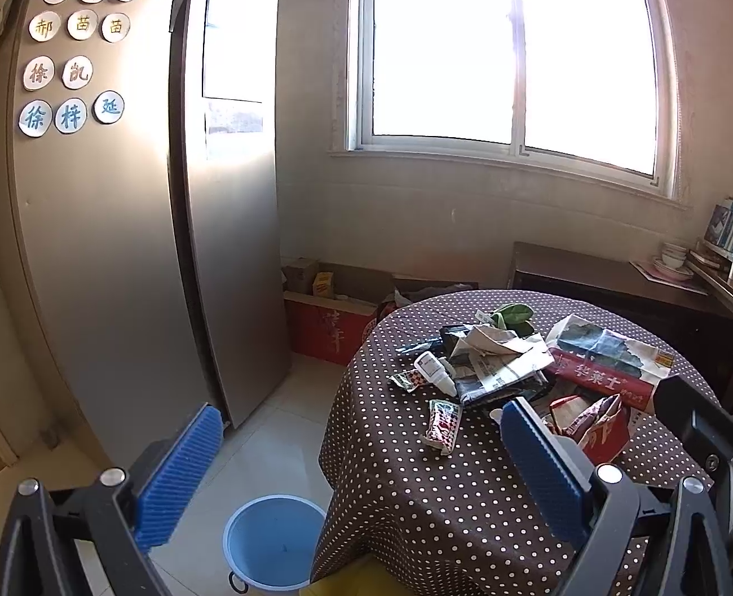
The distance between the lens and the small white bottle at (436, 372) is 369 mm.
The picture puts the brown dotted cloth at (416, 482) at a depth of 258 mm.
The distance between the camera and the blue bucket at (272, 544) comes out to 696 mm.
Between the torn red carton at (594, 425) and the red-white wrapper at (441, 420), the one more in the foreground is the torn red carton.
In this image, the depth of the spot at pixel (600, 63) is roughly 968 mm.
